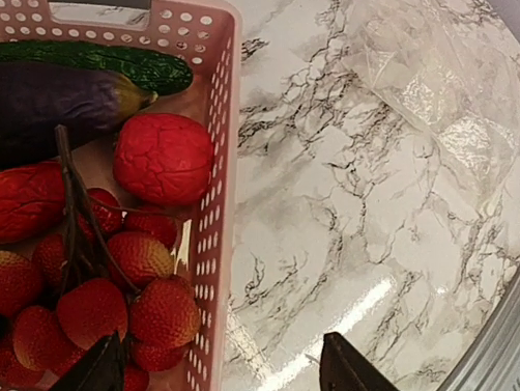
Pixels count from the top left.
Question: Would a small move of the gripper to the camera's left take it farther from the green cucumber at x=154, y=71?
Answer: no

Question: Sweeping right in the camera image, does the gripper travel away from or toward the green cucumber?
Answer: away from

